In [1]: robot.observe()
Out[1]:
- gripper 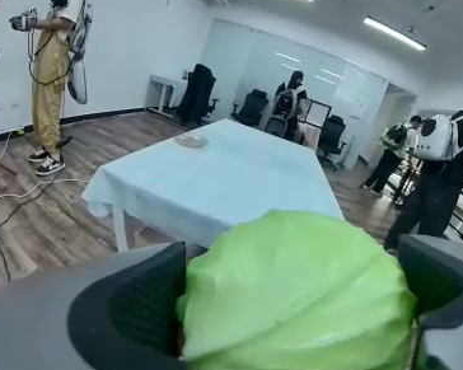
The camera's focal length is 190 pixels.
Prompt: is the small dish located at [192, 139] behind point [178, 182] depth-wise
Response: Yes.

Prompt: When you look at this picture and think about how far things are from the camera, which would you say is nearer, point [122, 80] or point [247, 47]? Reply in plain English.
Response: Of point [122, 80] and point [247, 47], the lower depth value goes to point [122, 80].

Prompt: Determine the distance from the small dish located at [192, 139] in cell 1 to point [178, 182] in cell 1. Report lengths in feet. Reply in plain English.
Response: The estimated distance from point [178, 182] in cell 1 to the small dish located at [192, 139] in cell 1 is 1.2 feet.

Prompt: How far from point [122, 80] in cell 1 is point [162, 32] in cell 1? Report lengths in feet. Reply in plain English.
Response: Between point [162, 32] in cell 1 and point [122, 80] in cell 1, the distance is 3.8 feet.

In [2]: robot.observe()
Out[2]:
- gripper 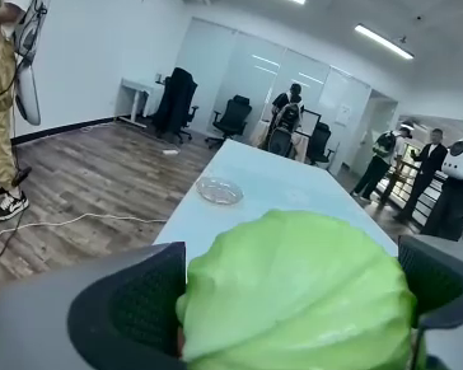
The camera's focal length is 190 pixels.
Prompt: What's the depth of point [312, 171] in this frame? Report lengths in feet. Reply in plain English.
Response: Point [312, 171] is at a depth of 4.0 feet.

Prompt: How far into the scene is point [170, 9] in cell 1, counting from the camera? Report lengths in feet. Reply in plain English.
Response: Judging by eye, point [170, 9] in cell 1 is 8.9 feet from the camera.

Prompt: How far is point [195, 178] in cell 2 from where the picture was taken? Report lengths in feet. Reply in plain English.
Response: Looking through the camera, point [195, 178] in cell 2 is about 7.7 feet away.

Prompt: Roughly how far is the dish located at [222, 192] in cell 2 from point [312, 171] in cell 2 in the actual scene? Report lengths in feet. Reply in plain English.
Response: Between the dish located at [222, 192] in cell 2 and point [312, 171] in cell 2, the distance is 2.7 feet.

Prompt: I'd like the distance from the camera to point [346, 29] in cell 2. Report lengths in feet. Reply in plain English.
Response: From the lens, point [346, 29] in cell 2 is about 9.3 feet away.

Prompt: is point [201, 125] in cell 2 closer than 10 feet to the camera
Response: No.

